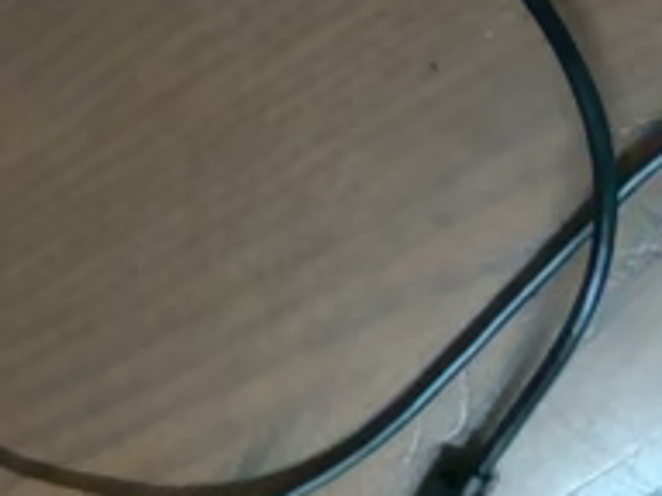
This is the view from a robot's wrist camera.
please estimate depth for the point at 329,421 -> 26.2 centimetres.
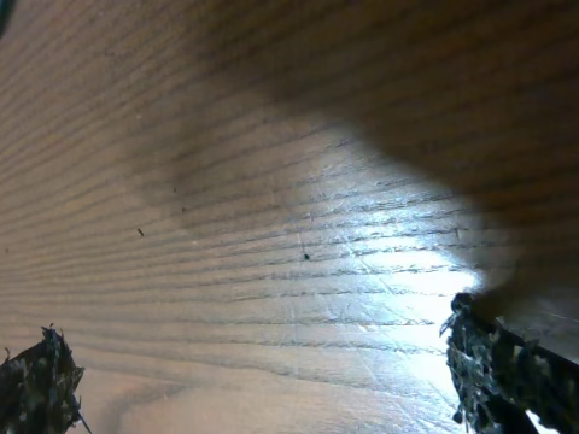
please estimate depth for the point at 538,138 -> 7.3 centimetres.
